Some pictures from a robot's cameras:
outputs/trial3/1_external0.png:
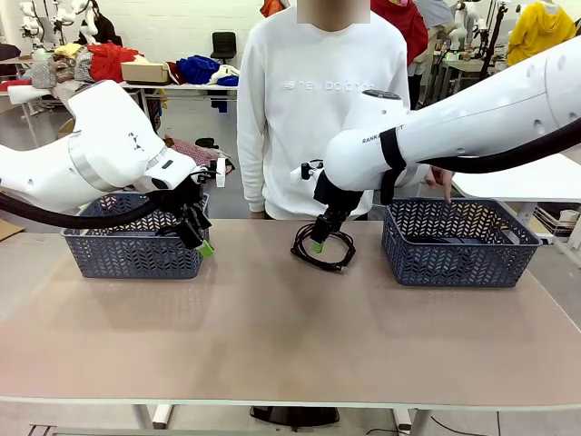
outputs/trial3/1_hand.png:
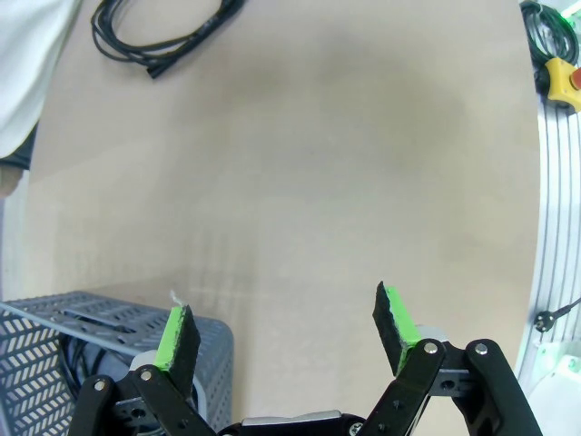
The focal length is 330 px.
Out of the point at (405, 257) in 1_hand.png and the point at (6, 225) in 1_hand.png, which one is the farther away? point at (6, 225) in 1_hand.png
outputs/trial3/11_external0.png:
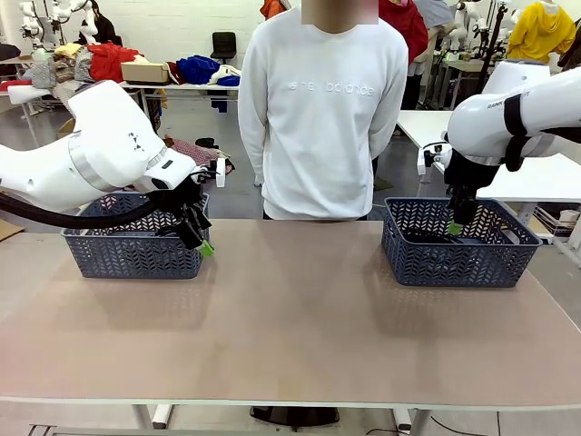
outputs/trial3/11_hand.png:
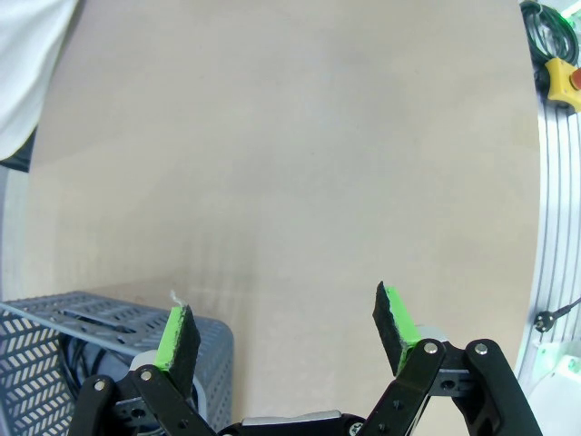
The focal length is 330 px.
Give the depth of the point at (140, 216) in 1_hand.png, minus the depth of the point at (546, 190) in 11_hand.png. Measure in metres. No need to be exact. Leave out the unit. -0.12
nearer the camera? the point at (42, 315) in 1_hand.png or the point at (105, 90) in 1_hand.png point at (42, 315) in 1_hand.png
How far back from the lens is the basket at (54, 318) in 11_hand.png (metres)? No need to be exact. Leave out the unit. 0.20
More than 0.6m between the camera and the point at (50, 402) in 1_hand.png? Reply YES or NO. NO
